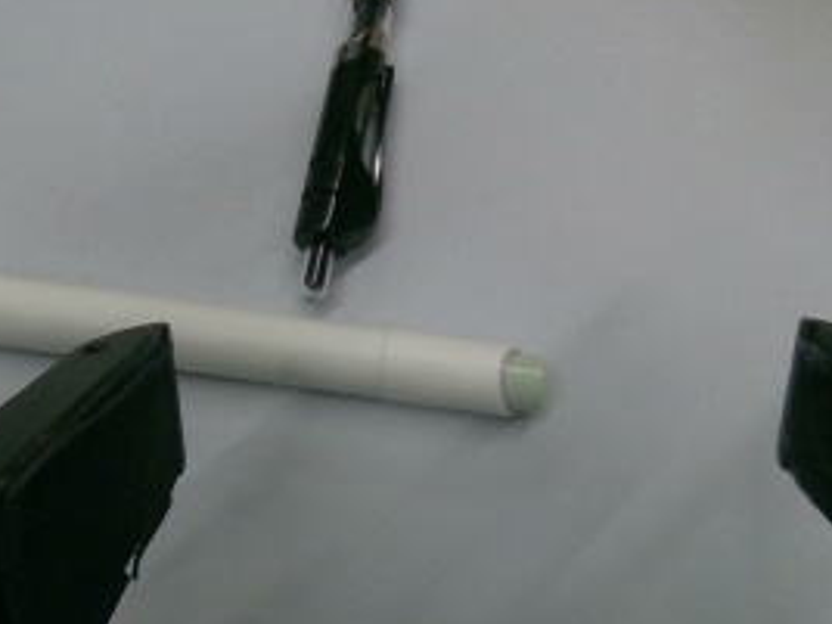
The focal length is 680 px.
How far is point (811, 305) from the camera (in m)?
0.136
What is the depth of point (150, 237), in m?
0.140
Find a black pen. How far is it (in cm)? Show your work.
Position in the image: (343, 178)
Opposite edges: (323, 111), (383, 125)
Apparent span = sqrt((383 - 323)^2 + (125 - 111)^2) = 62 px
Real span: about 1.3 cm
Distance from the camera = focal length * real span / apparent span = 680 * 1.3 / 62 = 14.3 cm
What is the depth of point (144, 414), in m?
0.079
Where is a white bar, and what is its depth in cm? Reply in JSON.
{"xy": [380, 364], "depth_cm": 11.8}
